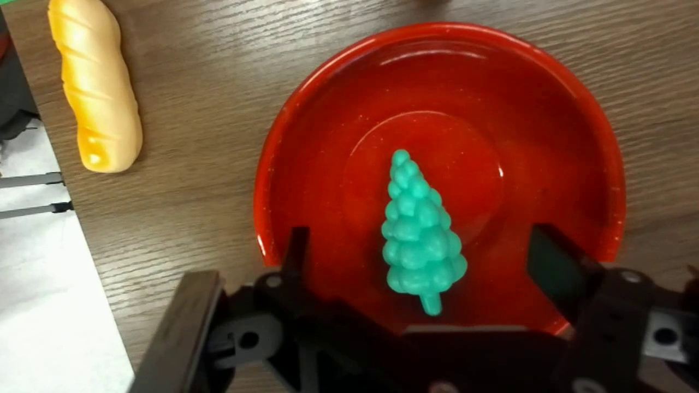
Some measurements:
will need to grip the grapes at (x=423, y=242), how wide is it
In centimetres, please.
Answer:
3.7cm
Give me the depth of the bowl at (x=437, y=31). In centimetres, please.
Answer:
16.7cm
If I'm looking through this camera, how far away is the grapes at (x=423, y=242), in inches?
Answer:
8.4in
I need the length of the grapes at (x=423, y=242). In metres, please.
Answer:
0.093m
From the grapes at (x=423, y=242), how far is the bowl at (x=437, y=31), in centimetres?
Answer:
10.3cm
